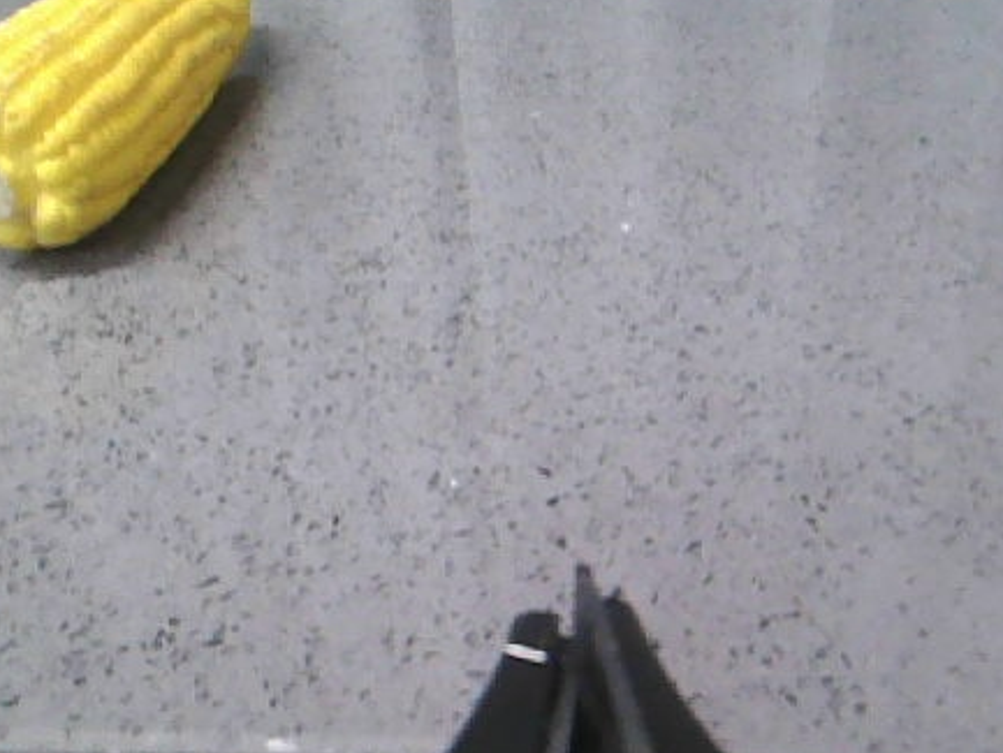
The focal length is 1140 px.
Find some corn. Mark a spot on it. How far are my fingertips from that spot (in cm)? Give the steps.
Where the fingertips would meet: at (587, 696), depth ~ 11.7 cm
Corn: at (42, 121), depth ~ 26.7 cm
Forward = object depth - fingertip depth = 26.7 - 11.7 = 15.0 cm
Right of the fingertips ~ -12.3 cm
Down from the fingertips ~ -9.3 cm
Total distance = sqrt(forward**2 + right**2 + down**2) = sqrt(15.0**2 + (-12.3)**2 + (-9.3)**2) = 21.5 cm
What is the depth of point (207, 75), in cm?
34.2
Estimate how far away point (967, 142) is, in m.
0.337
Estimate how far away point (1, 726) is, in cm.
17.5
